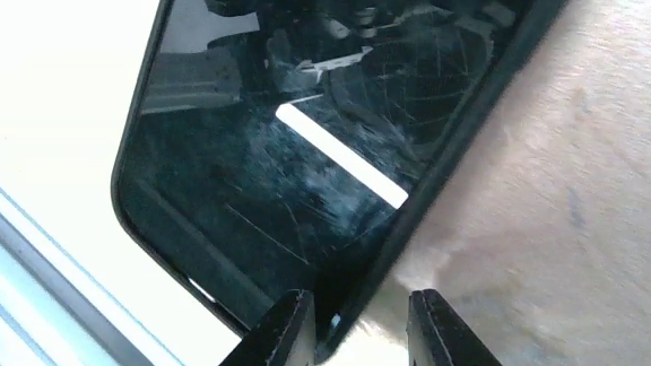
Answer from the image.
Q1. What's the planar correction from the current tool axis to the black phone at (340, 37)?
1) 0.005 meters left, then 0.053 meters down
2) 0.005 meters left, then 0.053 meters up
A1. 2) 0.005 meters left, then 0.053 meters up

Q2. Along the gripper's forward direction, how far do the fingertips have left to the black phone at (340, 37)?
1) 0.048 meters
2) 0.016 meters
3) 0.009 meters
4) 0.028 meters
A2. 4) 0.028 meters

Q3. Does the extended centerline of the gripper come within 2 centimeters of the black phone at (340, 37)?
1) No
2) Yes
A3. 1) No

